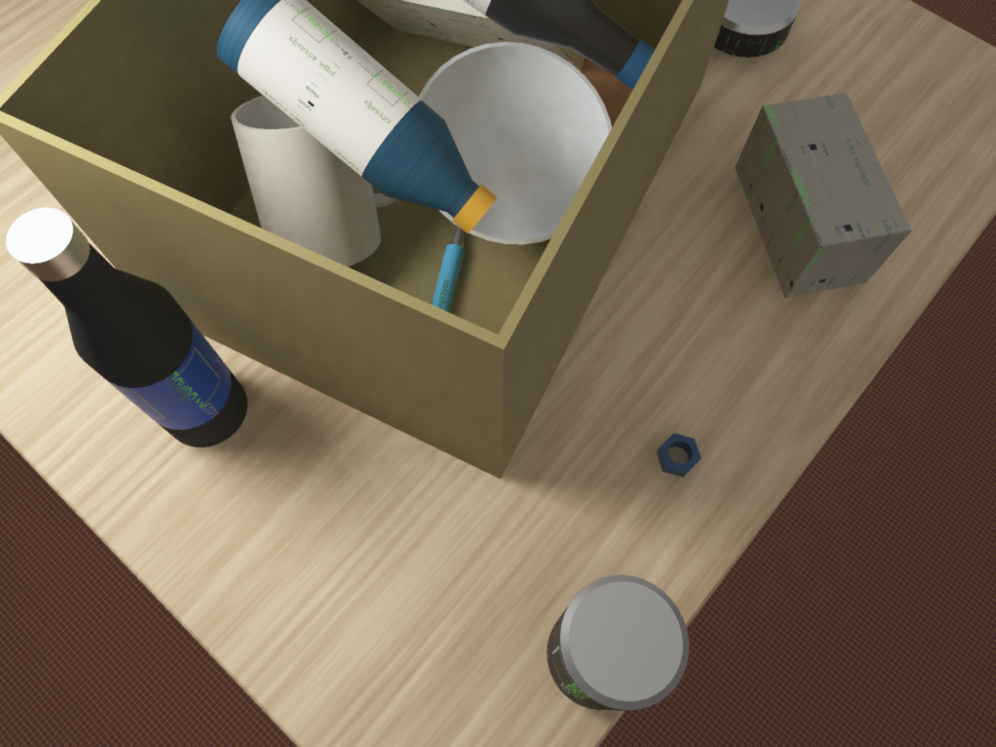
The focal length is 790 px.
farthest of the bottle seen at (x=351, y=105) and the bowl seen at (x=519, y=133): the bowl
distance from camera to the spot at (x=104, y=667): 131.0 cm
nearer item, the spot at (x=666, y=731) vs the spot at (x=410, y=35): the spot at (x=410, y=35)
